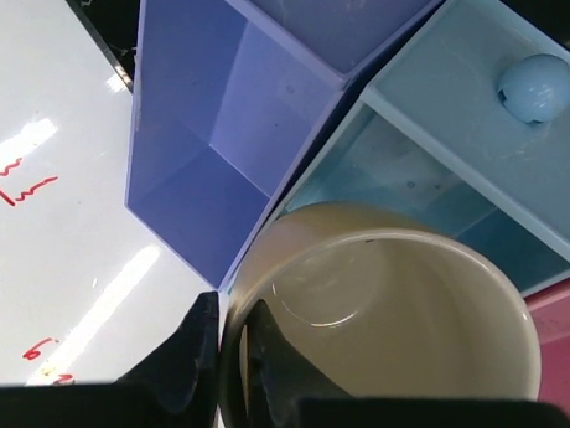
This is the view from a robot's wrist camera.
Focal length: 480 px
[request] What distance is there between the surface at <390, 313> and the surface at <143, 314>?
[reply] 19.6 centimetres
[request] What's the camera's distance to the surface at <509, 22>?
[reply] 16.7 centimetres
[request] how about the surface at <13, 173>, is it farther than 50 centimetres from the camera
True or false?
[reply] false
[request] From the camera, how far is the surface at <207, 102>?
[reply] 25.0 centimetres
